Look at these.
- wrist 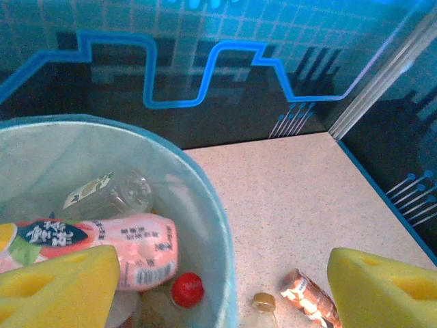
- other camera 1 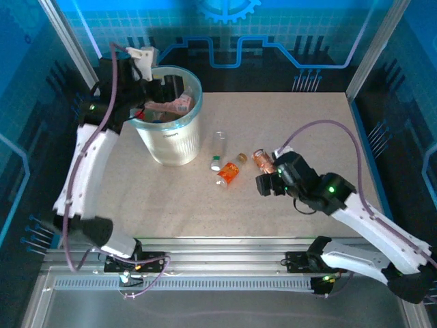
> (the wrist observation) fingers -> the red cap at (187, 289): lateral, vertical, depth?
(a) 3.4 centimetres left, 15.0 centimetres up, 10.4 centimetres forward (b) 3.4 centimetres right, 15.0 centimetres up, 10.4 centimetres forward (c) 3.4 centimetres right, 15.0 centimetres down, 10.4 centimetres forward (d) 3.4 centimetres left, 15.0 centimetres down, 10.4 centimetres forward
(d)
